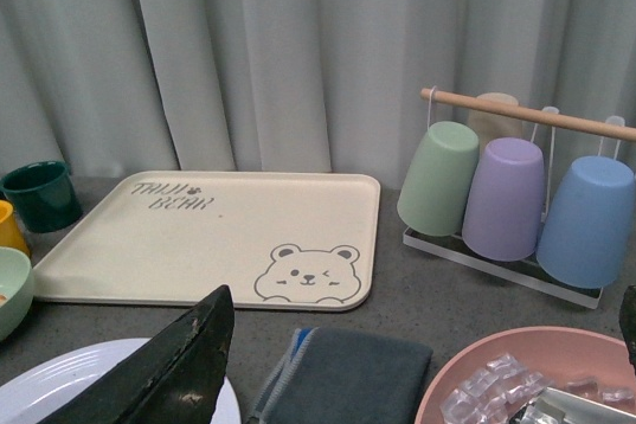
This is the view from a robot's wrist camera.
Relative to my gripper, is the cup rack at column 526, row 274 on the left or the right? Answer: right
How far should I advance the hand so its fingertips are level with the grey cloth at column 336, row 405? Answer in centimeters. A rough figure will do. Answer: 16 centimeters
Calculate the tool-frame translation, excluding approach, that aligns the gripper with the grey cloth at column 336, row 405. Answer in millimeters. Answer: 42 millimeters to the left; 265 millimeters down
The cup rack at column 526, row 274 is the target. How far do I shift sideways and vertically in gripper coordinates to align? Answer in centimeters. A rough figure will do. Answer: 15 centimeters to the right; 26 centimeters down
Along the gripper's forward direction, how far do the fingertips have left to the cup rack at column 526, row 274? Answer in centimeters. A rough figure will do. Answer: 32 centimeters
